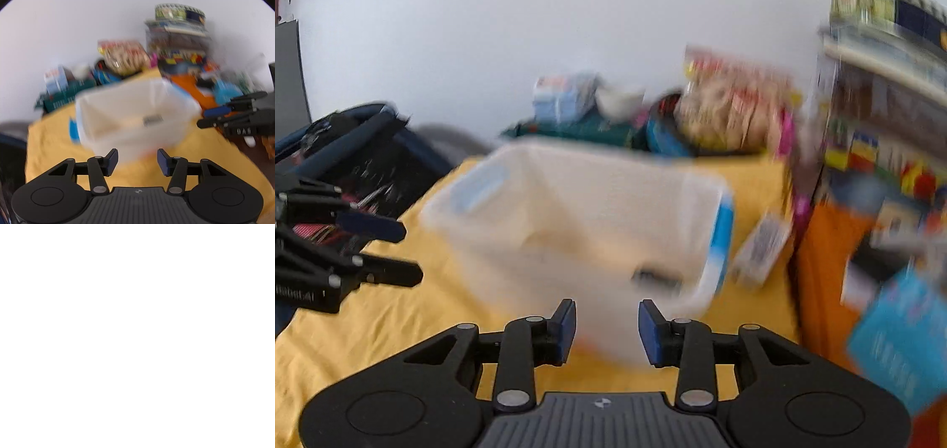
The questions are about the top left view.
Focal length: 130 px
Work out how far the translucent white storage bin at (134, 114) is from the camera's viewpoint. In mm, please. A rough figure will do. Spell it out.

four hundred nineteen millimetres

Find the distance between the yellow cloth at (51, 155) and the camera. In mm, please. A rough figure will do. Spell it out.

three hundred five millimetres

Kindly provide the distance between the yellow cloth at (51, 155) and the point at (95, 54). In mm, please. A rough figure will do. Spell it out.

five hundred fifty-three millimetres

